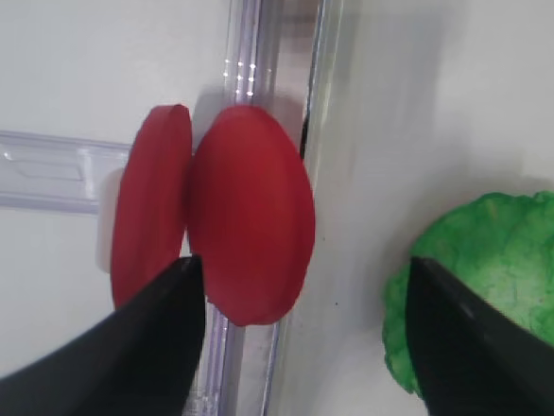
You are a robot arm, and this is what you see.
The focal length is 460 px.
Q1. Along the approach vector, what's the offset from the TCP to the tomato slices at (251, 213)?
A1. roughly 1.3 in

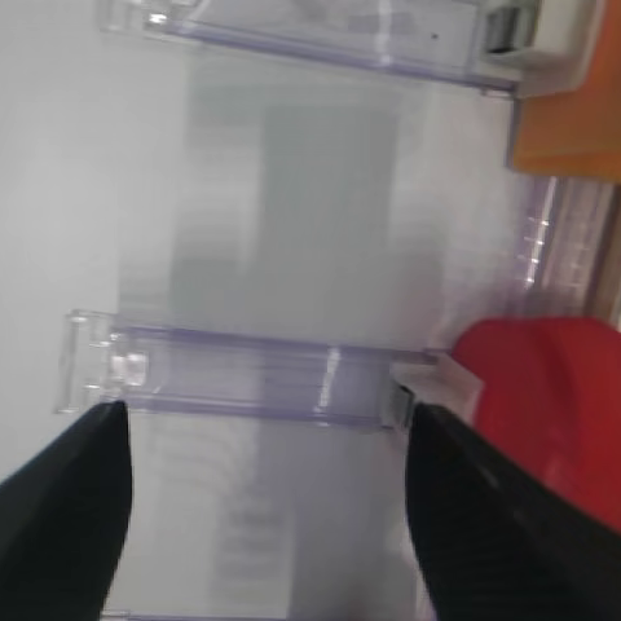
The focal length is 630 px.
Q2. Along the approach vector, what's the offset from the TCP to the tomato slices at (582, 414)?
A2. roughly 2.7 in

